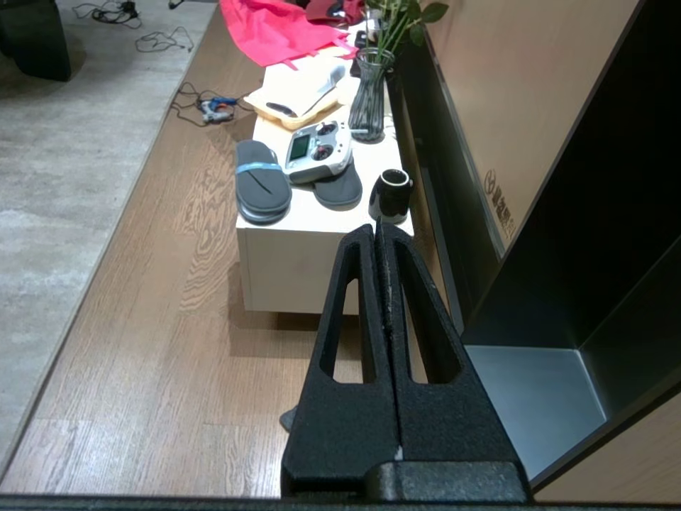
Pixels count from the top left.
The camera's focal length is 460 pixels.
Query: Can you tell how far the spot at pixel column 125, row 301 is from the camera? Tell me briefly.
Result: Approximately 125 centimetres.
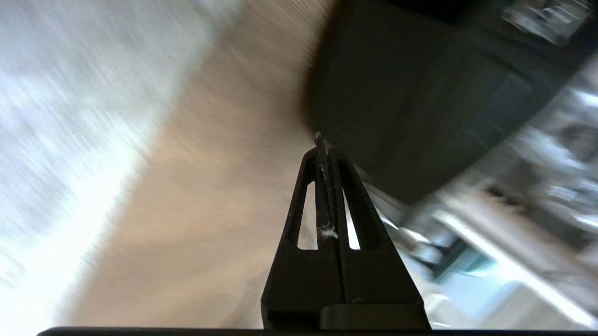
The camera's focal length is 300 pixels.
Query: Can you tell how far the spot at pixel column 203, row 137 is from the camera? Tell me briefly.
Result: Approximately 33 centimetres.
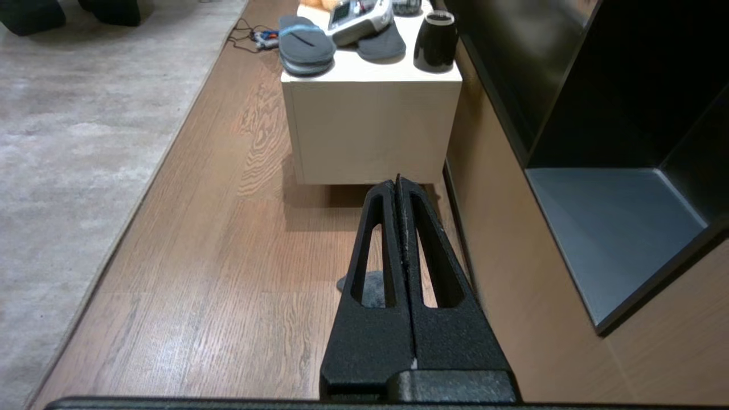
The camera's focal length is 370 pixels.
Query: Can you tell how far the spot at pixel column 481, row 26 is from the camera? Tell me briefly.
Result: Approximately 85 centimetres.
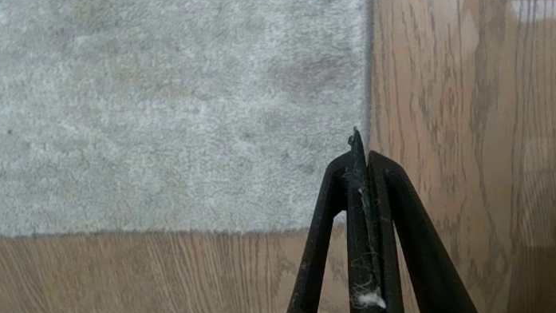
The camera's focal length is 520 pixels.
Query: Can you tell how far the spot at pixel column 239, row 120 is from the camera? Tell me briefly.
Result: Approximately 47 centimetres.
